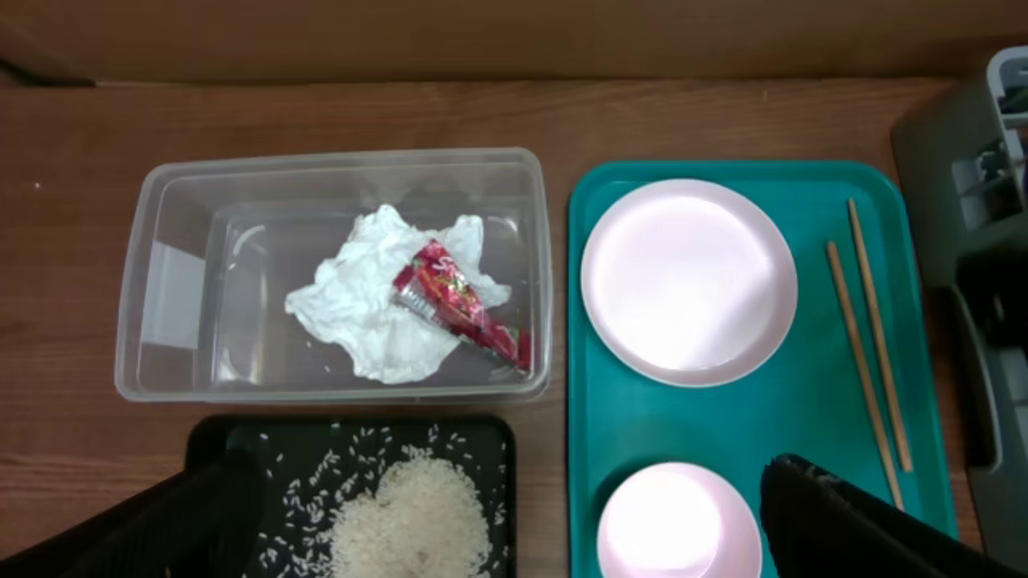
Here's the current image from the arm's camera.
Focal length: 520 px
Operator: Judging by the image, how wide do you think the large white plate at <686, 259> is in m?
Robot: around 0.187 m
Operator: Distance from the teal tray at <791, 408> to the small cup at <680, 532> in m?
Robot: around 0.143 m
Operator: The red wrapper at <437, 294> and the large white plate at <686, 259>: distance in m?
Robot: around 0.228 m
